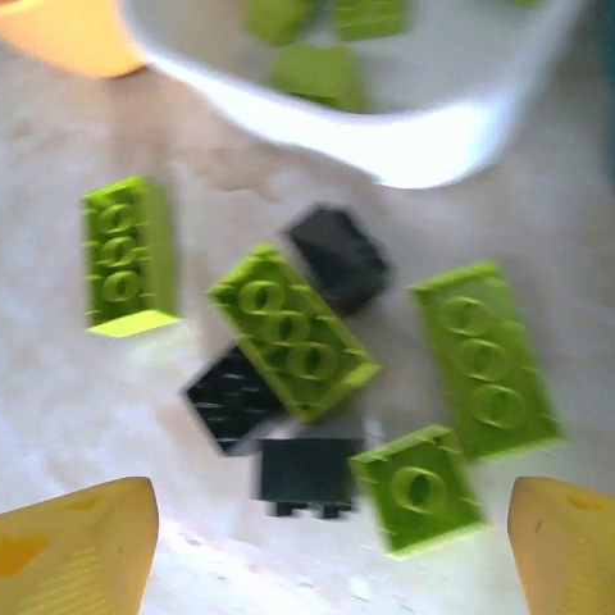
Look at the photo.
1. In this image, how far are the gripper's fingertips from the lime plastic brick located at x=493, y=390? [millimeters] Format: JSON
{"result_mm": 89}
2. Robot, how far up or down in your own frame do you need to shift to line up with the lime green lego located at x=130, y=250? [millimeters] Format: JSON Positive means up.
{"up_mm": 4}
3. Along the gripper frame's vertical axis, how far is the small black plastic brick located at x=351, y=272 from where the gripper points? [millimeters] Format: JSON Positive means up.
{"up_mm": 11}
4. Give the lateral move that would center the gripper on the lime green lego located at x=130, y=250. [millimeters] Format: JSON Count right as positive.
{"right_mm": -85}
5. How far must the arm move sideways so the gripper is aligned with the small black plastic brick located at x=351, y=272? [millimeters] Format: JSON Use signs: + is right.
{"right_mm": 7}
